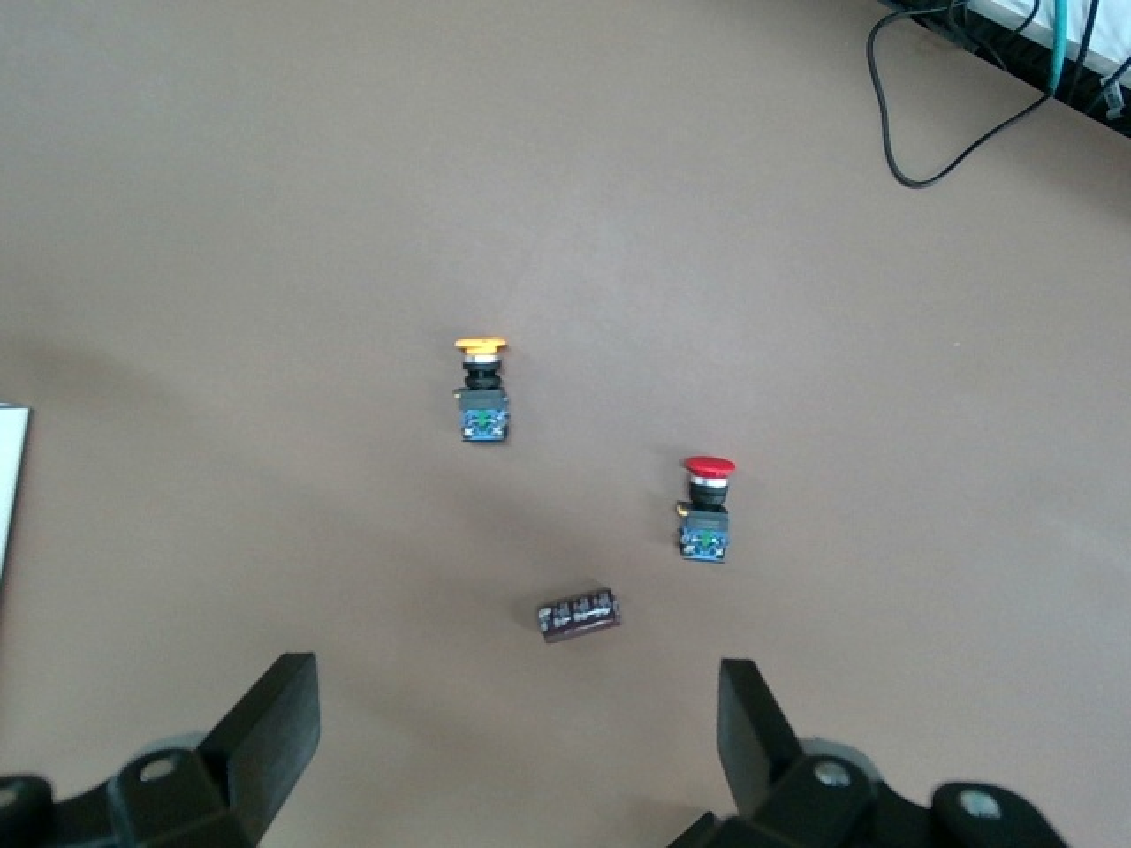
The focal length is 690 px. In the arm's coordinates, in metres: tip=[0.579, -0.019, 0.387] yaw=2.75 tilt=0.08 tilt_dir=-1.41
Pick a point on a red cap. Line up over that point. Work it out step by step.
Red cap: at (704, 467)
Going straight down, the gripper lands at: (573, 478)
Error right in the picture ≈ 0.103 m
Error up in the picture ≈ 0.011 m
Picture right, in the arm's axes = (cos(yaw), sin(yaw)) = (cos(2.75), sin(2.75)) = (-0.924, 0.382)
Picture up, in the arm's axes = (-sin(yaw), cos(yaw)) = (-0.382, -0.924)
Move = error right × picture right + error up × picture up = 0.103 × (-0.924, 0.382) + 0.011 × (-0.382, -0.924) = (-0.099, 0.029) m
Target = tip + move = (0.579, -0.019) + (-0.099, 0.029) = (0.480, 0.010) m
Length of the move = √((-0.099)² + 0.029²) = 0.103 m
Already lined up (within 0.02 m)? 0.103 ≥ 0.02, so no
